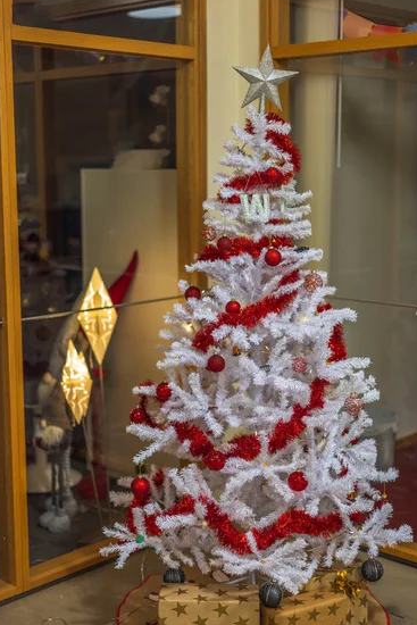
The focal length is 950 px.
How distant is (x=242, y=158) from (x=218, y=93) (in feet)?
3.35

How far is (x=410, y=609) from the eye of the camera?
375 centimetres

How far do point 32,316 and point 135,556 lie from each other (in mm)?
1197

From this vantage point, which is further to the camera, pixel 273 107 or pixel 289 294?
pixel 273 107

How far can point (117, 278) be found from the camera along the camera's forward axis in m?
4.27

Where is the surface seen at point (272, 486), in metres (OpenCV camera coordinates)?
(0.23, 0.64, 3.49)

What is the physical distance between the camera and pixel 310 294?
3524 mm

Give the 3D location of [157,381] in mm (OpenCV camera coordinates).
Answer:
(-239, 321, 4434)

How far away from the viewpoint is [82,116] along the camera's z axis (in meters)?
4.04

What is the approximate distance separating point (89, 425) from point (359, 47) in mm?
2019

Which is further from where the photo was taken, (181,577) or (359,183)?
(359,183)

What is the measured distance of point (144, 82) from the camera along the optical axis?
13.8 feet

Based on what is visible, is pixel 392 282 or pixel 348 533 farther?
pixel 392 282

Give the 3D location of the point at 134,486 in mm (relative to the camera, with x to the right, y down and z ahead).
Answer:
(-281, 664, 3610)

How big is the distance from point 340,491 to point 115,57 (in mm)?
2046

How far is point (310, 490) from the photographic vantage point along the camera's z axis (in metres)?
3.49

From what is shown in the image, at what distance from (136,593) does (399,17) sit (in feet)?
8.49

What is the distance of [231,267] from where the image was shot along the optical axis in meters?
3.51

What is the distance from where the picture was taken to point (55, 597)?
3894 mm

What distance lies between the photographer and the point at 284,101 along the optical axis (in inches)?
171

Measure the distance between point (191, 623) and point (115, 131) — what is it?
2104 mm
